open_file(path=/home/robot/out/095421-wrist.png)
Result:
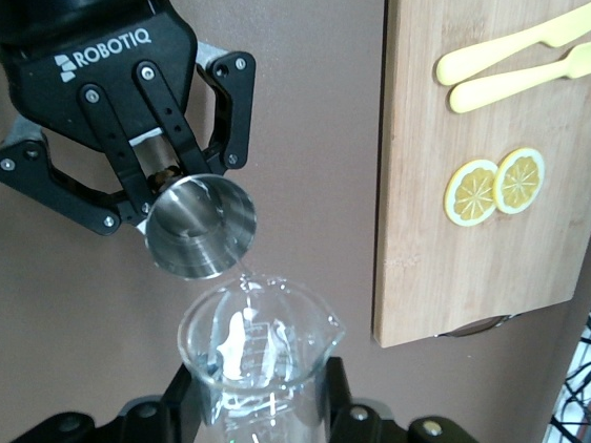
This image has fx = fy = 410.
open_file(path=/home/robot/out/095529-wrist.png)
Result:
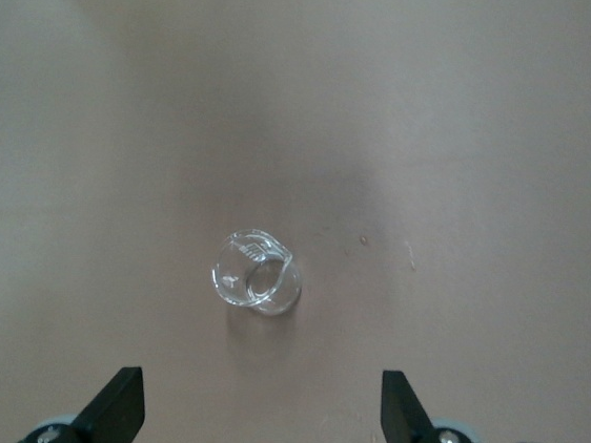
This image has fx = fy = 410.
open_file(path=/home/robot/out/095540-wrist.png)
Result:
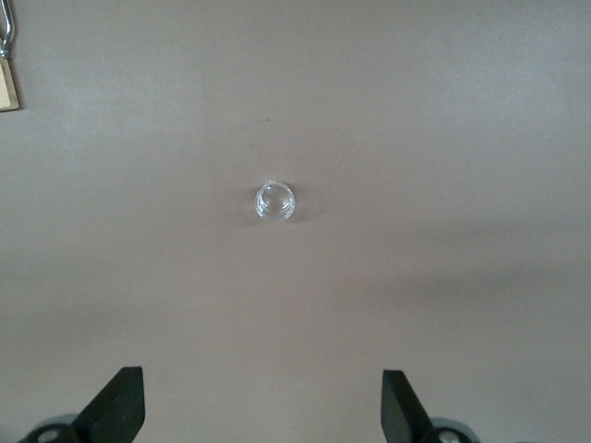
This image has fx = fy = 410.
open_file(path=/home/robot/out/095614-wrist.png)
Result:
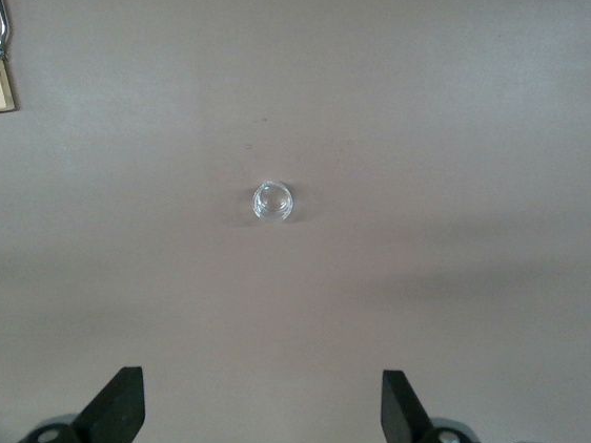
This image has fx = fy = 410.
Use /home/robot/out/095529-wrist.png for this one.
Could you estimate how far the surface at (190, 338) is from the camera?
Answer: Around 301 millimeters
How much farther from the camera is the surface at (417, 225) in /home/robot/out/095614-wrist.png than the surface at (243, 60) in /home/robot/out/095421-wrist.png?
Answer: 392 millimeters
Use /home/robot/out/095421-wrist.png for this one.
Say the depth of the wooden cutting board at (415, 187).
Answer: Around 327 millimeters
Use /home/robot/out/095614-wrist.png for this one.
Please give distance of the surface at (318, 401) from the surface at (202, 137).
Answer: Around 419 millimeters
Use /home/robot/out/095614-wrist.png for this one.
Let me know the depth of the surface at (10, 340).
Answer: Around 583 millimeters
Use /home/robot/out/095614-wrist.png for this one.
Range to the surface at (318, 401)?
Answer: Around 607 millimeters
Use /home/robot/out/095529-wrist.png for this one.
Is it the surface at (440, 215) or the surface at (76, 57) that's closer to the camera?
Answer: The surface at (440, 215)
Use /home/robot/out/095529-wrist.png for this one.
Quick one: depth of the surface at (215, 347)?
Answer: Around 295 millimeters
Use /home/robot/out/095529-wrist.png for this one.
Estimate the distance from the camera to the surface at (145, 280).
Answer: Around 326 millimeters
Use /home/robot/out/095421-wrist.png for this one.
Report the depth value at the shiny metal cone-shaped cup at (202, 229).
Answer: Around 149 millimeters
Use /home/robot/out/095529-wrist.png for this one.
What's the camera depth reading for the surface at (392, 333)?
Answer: Around 271 millimeters
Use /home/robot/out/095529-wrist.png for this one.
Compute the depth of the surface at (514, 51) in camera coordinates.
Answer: Around 319 millimeters
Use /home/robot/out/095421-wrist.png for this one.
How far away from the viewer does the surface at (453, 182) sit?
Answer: Around 331 millimeters
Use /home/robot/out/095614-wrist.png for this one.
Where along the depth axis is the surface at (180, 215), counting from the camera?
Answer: Around 550 millimeters
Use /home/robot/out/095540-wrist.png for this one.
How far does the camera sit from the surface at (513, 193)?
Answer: Around 552 millimeters
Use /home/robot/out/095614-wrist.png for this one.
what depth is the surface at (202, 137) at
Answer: Around 531 millimeters
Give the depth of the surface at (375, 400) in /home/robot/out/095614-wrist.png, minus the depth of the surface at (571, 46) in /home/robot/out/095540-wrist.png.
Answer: 89 millimeters
